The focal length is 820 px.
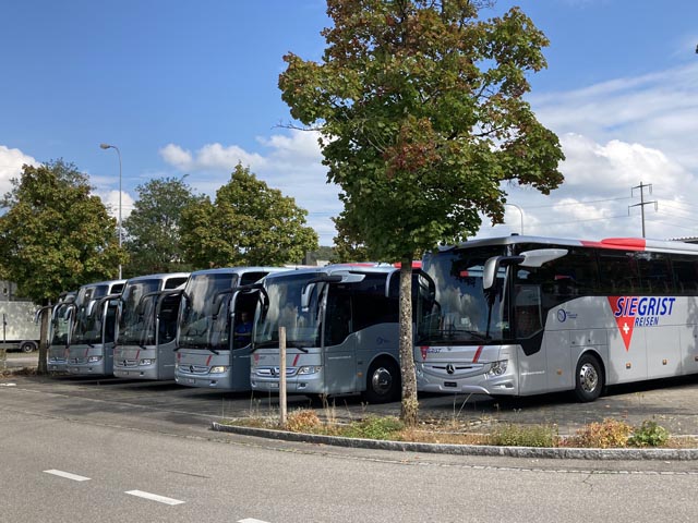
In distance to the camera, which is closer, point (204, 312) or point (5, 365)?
point (204, 312)

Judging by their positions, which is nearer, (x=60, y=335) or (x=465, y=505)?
(x=465, y=505)

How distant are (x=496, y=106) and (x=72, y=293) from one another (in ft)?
65.7

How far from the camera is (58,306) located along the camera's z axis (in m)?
28.1

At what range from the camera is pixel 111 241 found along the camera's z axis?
30.0 metres

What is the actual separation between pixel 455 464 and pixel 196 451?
3765mm

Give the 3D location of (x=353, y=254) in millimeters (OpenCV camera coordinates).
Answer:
(228, -330, 37938)

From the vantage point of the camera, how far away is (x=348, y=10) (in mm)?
13586

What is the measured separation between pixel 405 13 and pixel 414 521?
9253 mm

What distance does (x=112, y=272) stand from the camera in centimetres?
2989

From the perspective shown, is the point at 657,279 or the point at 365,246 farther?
the point at 657,279

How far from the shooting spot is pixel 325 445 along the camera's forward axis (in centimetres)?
1191

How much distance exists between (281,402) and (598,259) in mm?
7649

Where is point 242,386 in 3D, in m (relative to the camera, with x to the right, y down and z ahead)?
(-2.57, 3.02, 19.72)

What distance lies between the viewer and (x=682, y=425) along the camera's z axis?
12344 millimetres

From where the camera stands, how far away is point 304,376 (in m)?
17.0

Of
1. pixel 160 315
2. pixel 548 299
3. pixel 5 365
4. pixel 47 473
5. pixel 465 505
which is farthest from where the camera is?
pixel 5 365

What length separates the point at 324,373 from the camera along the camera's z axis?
56.0 feet

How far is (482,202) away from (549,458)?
4.97 m

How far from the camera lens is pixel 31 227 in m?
27.9

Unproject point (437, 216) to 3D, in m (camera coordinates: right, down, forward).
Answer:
(1.44, -0.73, 13.23)

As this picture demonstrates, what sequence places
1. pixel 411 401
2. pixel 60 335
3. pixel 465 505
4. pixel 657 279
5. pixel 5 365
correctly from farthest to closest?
pixel 5 365, pixel 60 335, pixel 657 279, pixel 411 401, pixel 465 505

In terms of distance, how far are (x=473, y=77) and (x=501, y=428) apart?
229 inches
